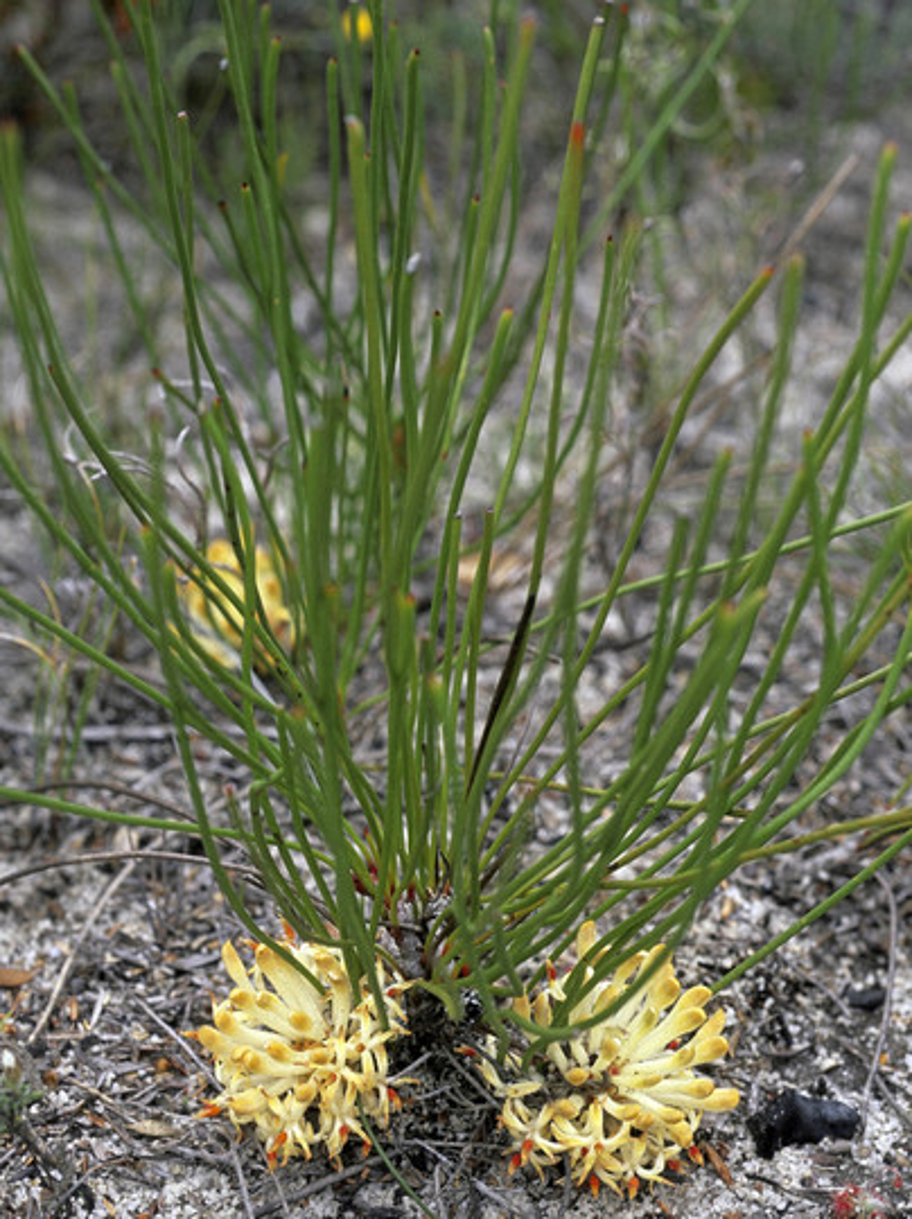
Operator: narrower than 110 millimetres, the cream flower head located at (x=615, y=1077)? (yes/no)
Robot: Yes.
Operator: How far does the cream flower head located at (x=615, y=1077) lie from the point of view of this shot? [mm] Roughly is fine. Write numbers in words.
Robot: Three hundred thirty-seven millimetres.
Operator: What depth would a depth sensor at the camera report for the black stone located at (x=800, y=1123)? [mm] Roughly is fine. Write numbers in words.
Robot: Three hundred sixty-seven millimetres.
